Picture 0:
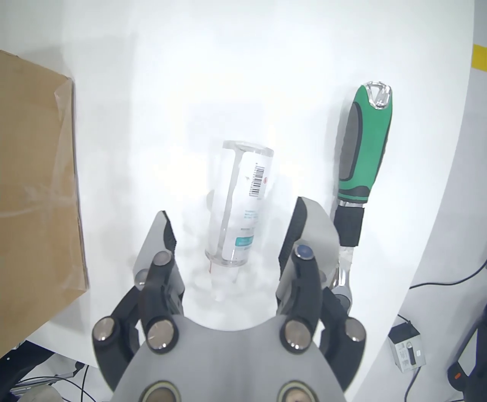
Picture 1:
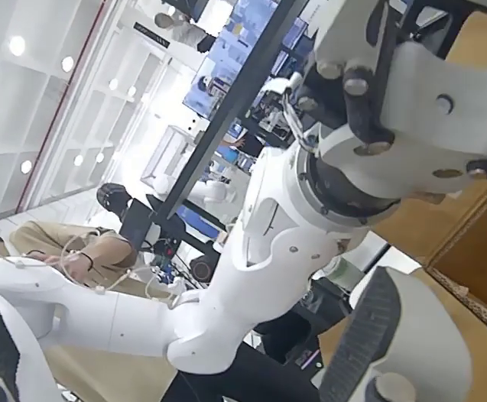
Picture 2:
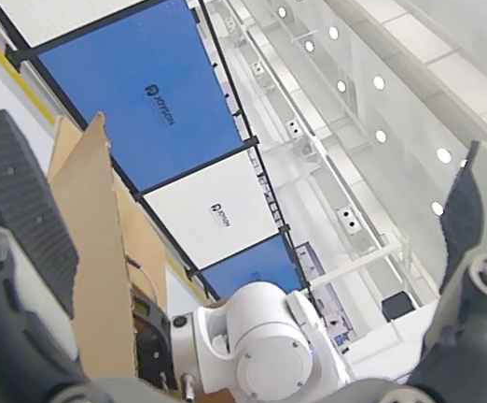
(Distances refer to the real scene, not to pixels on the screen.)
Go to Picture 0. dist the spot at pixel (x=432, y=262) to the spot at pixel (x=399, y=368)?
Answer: 0.504 metres or so.
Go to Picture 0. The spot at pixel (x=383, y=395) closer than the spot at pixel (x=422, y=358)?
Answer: no
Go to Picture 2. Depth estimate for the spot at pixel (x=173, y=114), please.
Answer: Somewhere near 3.119 metres.
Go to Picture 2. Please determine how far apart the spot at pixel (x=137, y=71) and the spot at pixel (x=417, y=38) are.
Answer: They're about 8.351 metres apart.
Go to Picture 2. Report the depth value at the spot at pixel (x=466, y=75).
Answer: 8.713 metres or so.
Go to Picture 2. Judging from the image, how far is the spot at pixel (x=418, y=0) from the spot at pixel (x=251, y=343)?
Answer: Approximately 10.955 metres.
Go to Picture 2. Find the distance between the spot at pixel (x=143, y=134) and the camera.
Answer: Looks like 3.168 metres.
